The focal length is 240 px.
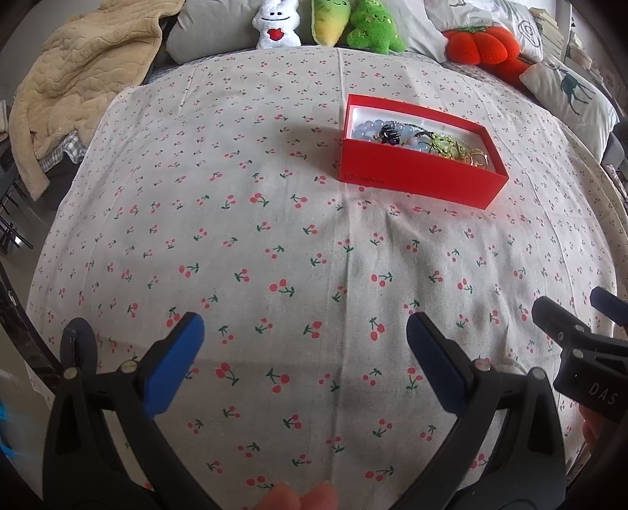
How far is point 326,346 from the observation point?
0.15 meters

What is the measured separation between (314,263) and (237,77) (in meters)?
0.39

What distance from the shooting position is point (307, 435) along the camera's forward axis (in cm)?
11.8

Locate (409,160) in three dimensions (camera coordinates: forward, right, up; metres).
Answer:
(0.190, 0.094, 0.077)

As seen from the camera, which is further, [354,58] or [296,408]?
[354,58]

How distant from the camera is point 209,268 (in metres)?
0.19

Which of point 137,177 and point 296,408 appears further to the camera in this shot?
point 137,177

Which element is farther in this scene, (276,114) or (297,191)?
(276,114)

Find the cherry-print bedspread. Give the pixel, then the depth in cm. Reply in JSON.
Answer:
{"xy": [275, 235], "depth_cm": 20.0}

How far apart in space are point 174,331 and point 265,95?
383 mm

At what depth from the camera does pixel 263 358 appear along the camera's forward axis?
15.0cm

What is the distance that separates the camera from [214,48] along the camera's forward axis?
51.5 centimetres

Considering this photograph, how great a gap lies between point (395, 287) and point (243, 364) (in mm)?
125

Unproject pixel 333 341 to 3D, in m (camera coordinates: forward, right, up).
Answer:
(0.156, 0.020, -0.064)

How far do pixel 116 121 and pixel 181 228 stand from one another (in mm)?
469

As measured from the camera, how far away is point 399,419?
0.389 ft

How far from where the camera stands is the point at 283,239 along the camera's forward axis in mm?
199

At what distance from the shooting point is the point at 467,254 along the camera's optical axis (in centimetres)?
18.6
